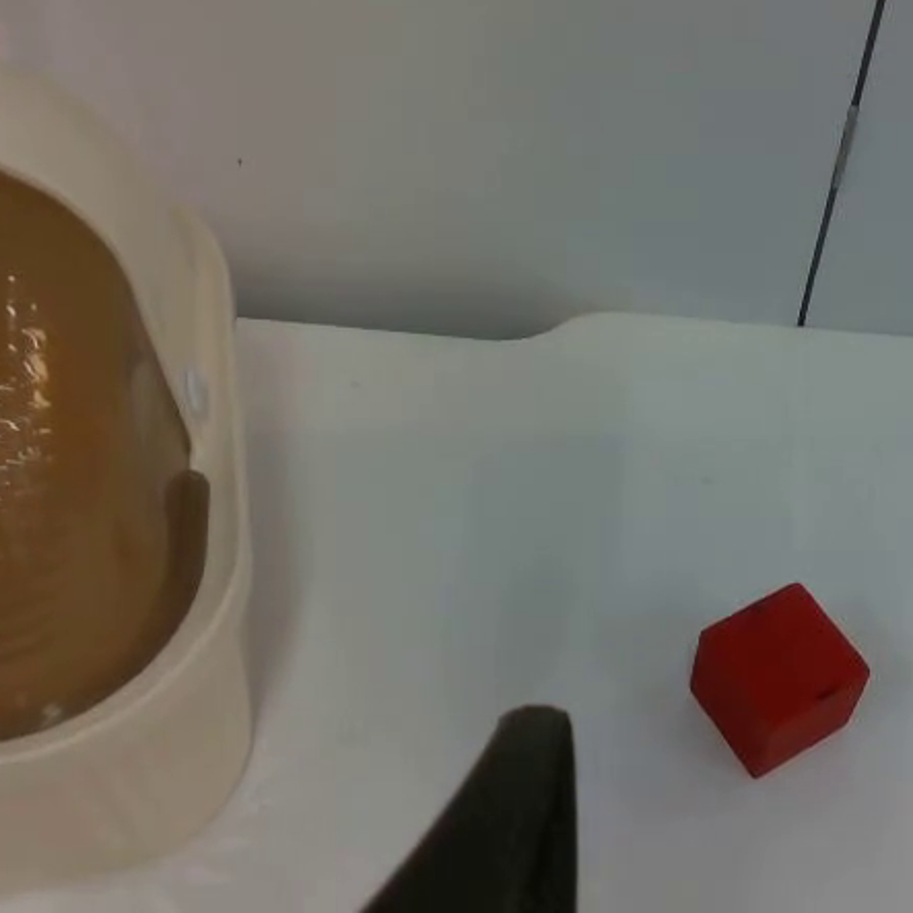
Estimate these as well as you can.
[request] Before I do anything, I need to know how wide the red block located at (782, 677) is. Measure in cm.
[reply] 6.6 cm.
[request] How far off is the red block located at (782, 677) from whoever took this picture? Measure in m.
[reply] 0.499 m.
